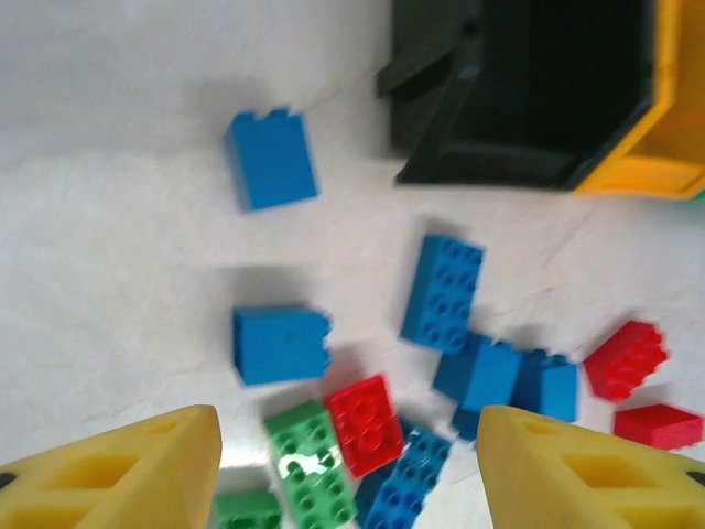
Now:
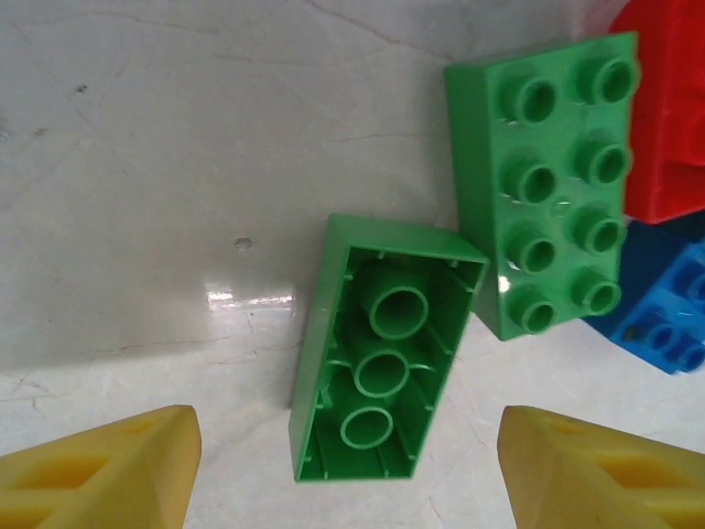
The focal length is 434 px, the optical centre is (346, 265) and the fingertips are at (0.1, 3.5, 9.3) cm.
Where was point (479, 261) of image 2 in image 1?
[278, 512]
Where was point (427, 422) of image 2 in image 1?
out of view
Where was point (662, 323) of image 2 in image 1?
[381, 520]
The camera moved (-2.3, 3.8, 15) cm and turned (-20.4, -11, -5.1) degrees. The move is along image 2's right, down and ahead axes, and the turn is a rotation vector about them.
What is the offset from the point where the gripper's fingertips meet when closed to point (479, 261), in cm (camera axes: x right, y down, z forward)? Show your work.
Same point in image 1: (278, 512)
Lens distortion: small
Corrected for the turn = (278, 512) rotated by (20.4, 11, 5.1) degrees = (353, 331)
Disparity in x = 353 − 479 = -126 px
Pixels from centre = 353 − 346 = 7 px
Depth = (focal length × move right − pixels from centre × move ahead) / disparity = (434 × (-2.3) − 7 × 15) / (-126) = (-998.2 − 105) / (-126) = -1103.2 / (-126) = 8.8 cm
Right of the camera = (x − centre x) × depth / focal length = (479 − 346) × 8.8 / 434 = 2.7 cm
Down from the camera = (y − centre y) × depth / focal length = (261 − 265) × 8.8 / 434 = -0.1 cm
From the fingertips = (right, down, depth) − fingertips = (2.7, -0.1, 8.8) − (0.1, 3.5, 9.3) = (2.6, -3.6, -0.5) cm
Between the fingers? no
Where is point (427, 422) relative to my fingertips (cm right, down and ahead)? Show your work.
Same point in image 1: out of view, so can't triangulate
Depth by eye ≈ 10.5 cm
Right of the camera = (x − centre x) × depth / focal length = (427 − 346) × 10.5 / 434 = 2.0 cm
Down from the camera = (y − centre y) × depth / focal length = (422 − 265) × 10.5 / 434 = 3.8 cm
From the fingertips = (right, down, depth) − fingertips = (2.0, 3.8, 10.5) − (0.1, 3.5, 9.3) = (1.9, 0.3, 1.2) cm
Between the fingers? maybe
